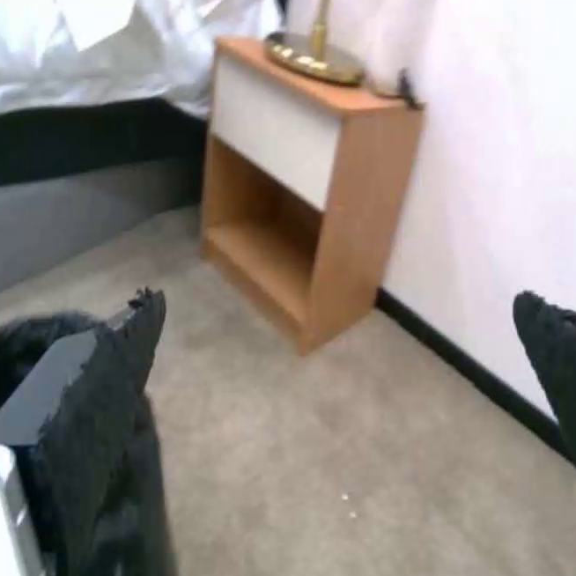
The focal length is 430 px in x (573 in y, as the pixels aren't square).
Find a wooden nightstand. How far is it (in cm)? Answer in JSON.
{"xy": [310, 158], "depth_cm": 86.3}
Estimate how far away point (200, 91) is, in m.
1.048
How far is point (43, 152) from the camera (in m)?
0.865
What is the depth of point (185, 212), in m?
1.328
